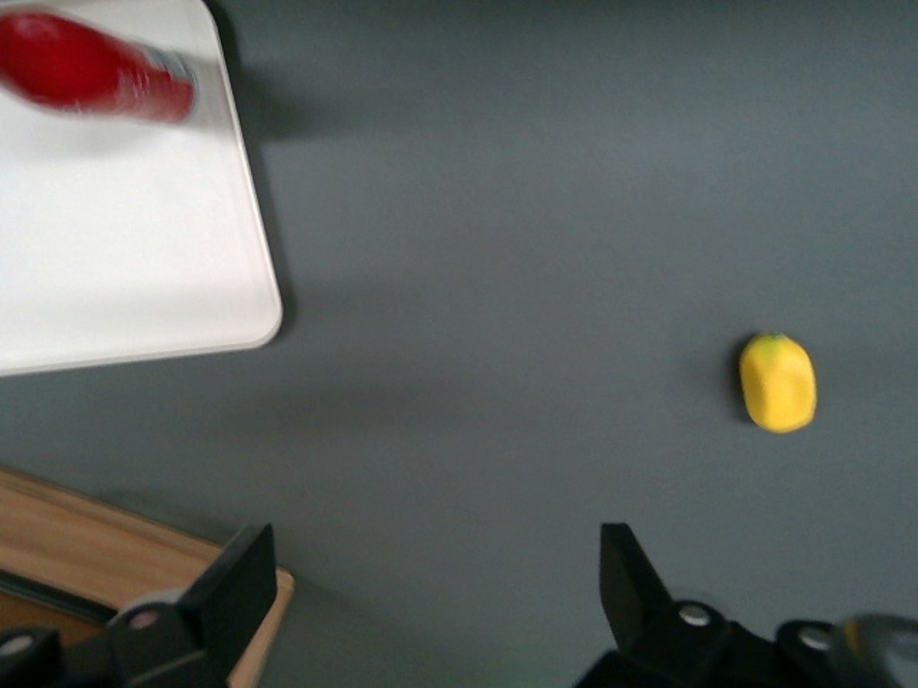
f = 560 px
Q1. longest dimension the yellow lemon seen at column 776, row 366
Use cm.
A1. 7.8 centimetres

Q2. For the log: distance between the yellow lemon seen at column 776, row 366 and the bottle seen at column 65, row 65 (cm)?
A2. 47.7 centimetres

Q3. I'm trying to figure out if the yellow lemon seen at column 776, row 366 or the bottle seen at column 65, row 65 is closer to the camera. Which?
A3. The bottle

